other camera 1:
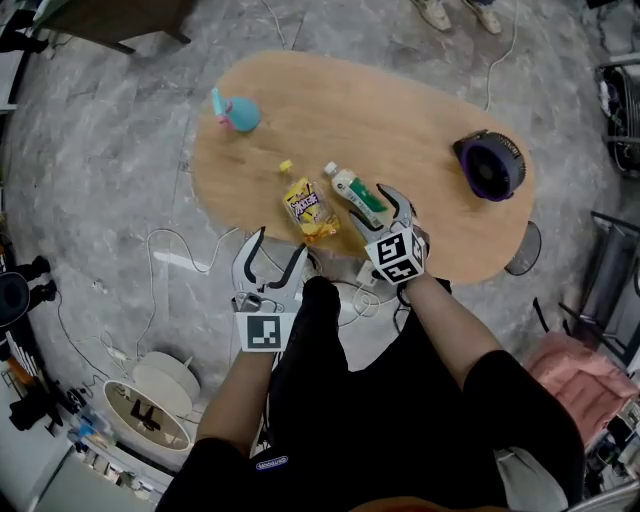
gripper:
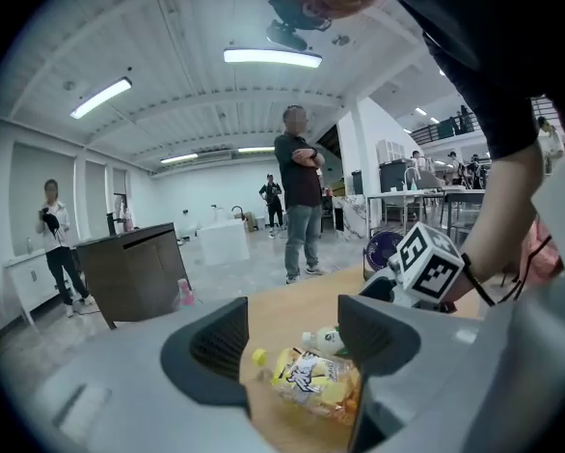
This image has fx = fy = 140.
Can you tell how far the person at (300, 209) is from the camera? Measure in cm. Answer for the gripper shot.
111 cm

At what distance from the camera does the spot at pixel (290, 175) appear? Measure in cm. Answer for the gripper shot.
108 cm

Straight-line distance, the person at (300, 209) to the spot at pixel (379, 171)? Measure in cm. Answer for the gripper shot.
184 cm

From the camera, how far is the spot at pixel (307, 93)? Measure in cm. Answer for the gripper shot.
230 cm

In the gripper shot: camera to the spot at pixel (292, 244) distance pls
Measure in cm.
120 cm

